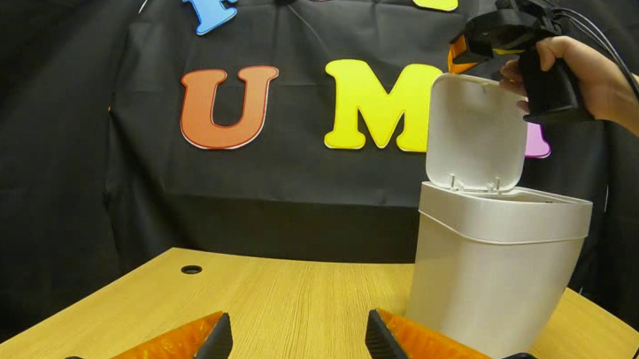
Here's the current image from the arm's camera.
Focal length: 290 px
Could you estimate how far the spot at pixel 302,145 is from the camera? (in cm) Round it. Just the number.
82
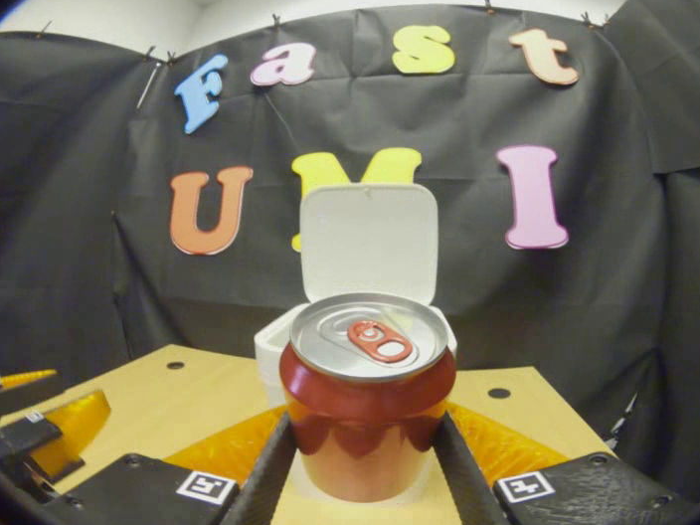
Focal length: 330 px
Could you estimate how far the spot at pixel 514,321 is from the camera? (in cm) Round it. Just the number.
72
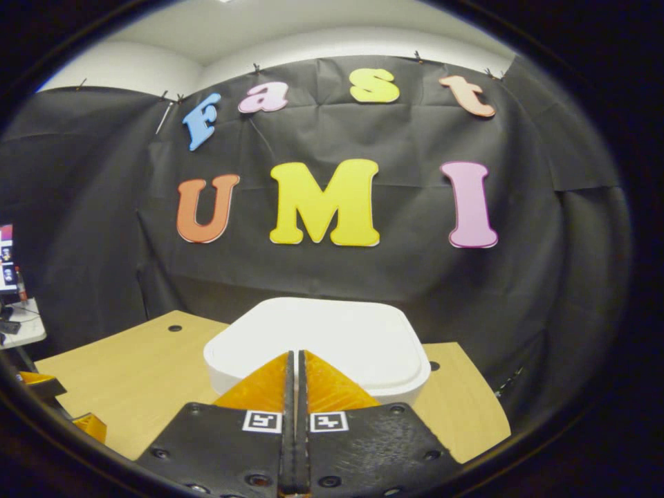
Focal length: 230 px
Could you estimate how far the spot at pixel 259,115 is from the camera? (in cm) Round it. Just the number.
70
